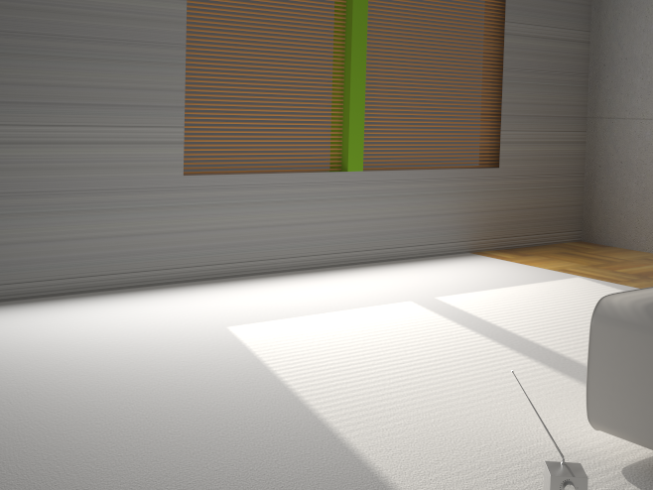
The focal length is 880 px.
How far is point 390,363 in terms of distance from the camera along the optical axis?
389cm

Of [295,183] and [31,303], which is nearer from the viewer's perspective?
[31,303]

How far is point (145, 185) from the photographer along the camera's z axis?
5.23 metres

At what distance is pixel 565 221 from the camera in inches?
298

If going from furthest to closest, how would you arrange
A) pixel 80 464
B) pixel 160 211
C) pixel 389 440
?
pixel 160 211
pixel 389 440
pixel 80 464

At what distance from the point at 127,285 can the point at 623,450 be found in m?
3.17

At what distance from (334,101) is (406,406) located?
3257mm

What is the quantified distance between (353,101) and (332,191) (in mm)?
647

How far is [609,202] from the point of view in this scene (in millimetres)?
7459

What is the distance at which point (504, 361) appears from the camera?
3.97 m

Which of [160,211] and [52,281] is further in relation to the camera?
[160,211]

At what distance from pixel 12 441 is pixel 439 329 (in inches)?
88.6

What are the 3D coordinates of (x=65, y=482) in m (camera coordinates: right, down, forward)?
(-0.76, 0.68, 2.62)

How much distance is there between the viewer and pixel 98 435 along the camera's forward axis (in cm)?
298

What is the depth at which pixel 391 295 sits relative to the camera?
5.29 m

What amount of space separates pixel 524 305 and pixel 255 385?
2.14m

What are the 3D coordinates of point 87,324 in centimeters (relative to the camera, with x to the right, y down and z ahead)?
(-118, 39, 440)

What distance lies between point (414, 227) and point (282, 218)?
3.89 ft

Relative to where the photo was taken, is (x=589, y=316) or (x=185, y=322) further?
(x=589, y=316)

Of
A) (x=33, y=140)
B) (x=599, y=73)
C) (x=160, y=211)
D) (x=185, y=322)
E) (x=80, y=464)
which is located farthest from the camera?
(x=599, y=73)

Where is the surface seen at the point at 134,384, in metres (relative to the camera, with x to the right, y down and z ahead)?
(-0.75, 0.54, 3.52)

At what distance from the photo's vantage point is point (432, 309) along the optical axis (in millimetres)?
4932

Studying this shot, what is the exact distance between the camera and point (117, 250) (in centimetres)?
519
